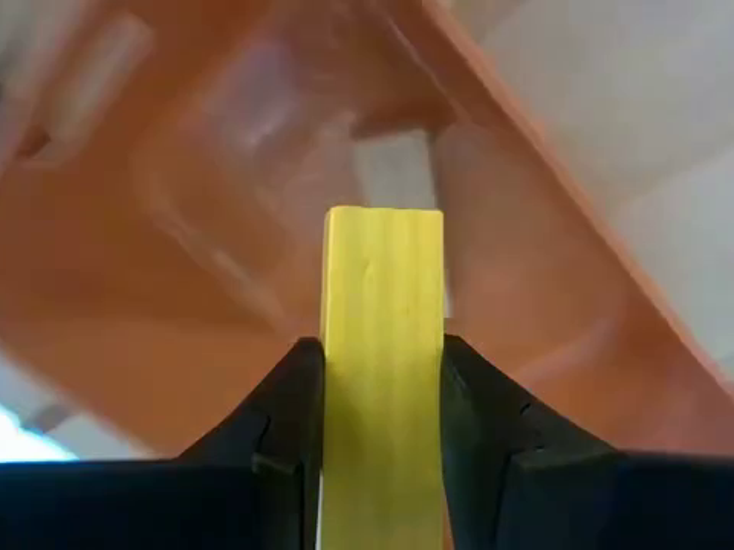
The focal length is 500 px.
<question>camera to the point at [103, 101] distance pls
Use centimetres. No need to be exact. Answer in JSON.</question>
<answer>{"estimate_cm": 17}</answer>
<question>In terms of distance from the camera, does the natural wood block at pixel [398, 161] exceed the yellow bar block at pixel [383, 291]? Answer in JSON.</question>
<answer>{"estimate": true}</answer>
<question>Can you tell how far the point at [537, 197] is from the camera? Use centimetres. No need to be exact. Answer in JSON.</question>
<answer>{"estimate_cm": 18}</answer>
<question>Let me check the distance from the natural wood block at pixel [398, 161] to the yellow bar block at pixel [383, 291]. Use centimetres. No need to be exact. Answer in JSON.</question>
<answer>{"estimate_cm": 9}</answer>
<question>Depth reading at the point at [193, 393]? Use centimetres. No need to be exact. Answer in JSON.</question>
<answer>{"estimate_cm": 18}</answer>
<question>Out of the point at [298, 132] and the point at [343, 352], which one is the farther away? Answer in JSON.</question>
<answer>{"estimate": "point at [298, 132]"}</answer>
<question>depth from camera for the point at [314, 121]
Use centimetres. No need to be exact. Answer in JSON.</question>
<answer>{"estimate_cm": 17}</answer>
